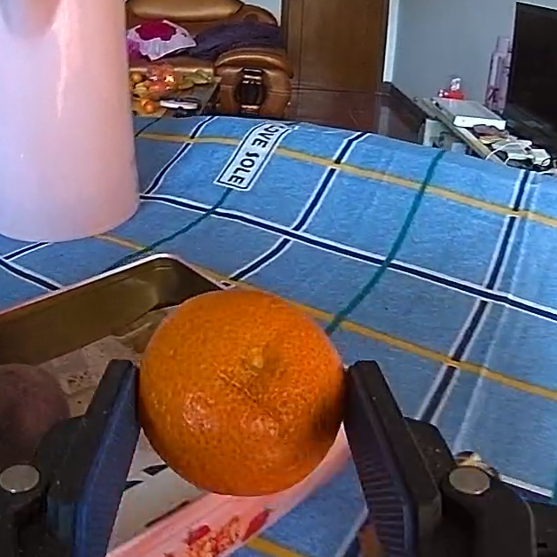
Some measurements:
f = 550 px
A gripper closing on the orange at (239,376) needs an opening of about 4.2 centimetres.
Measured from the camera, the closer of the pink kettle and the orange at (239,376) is the orange.
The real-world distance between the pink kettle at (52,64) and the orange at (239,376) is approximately 33.3 centimetres.
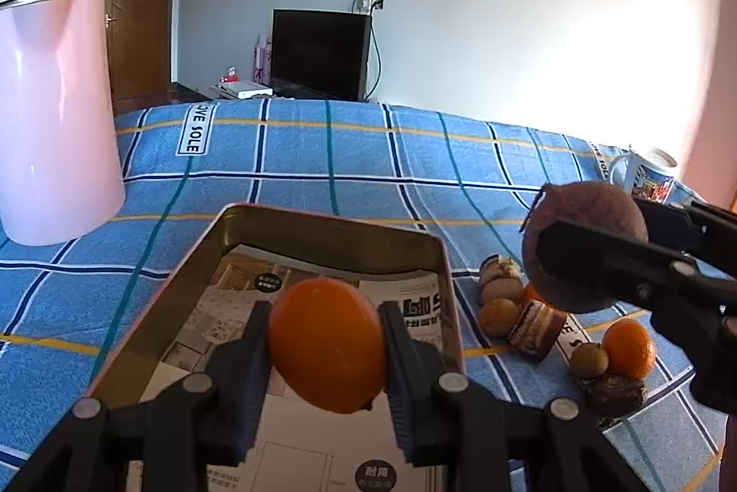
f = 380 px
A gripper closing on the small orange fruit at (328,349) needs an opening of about 3.2 centimetres.
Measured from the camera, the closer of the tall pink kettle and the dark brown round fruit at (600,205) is the dark brown round fruit.
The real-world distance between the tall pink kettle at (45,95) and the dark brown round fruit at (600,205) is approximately 33.7 centimetres.
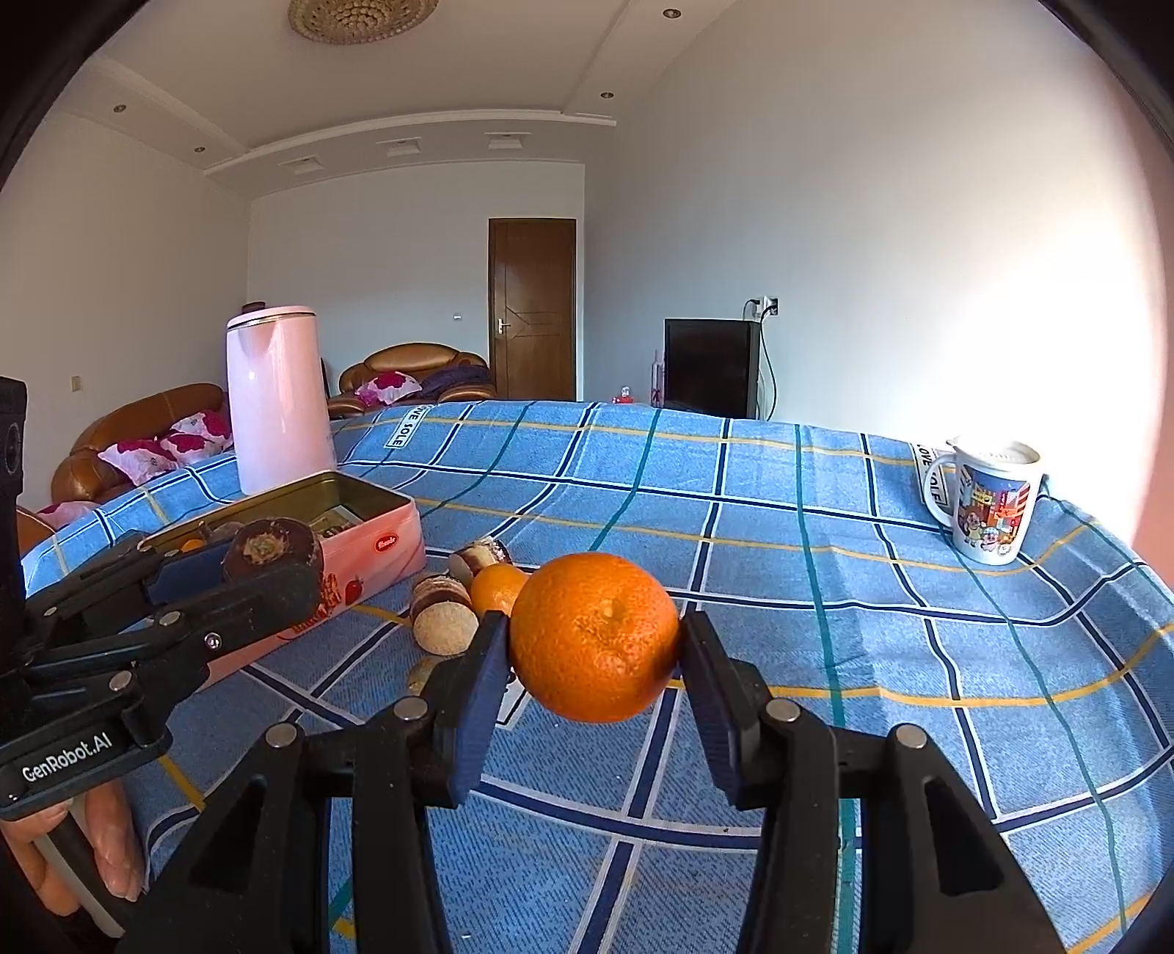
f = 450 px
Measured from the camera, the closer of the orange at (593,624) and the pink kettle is the orange.
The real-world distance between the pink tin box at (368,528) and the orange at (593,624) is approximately 20.3 centimetres.
